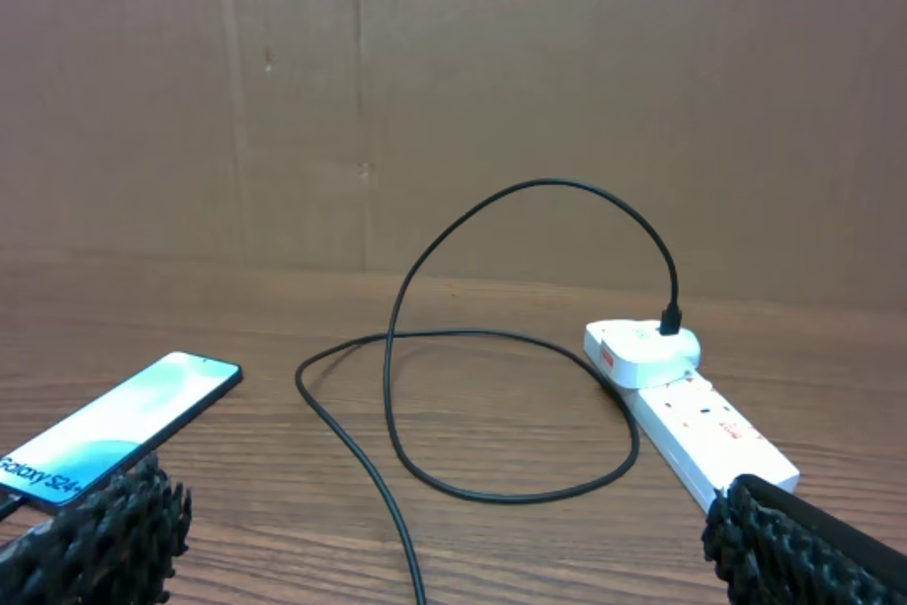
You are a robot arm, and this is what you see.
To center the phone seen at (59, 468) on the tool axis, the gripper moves 25.1 centimeters left and 16.3 centimeters down.
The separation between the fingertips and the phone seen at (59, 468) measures 35.4 centimeters.
